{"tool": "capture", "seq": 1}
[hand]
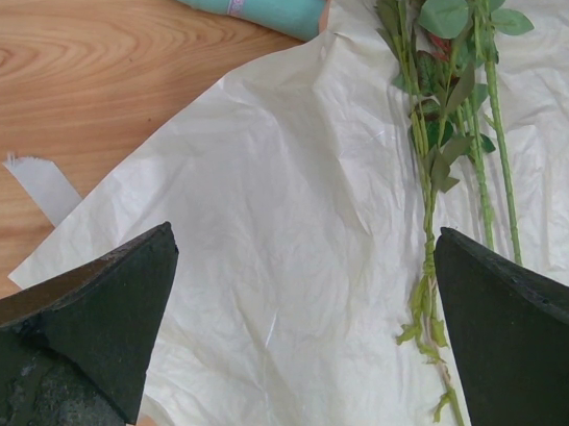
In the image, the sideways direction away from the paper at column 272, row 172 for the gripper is right.
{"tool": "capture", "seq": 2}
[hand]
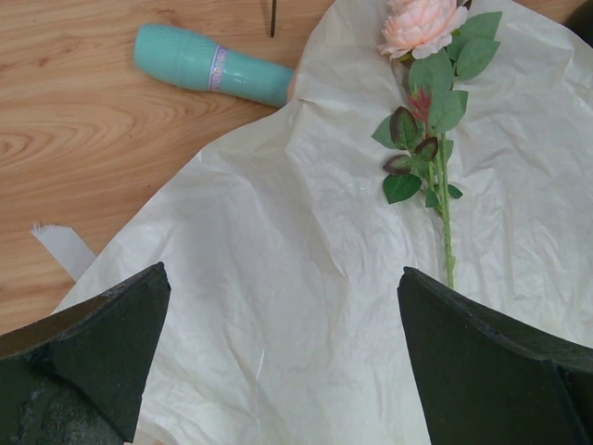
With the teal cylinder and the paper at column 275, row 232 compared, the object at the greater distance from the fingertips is the teal cylinder.
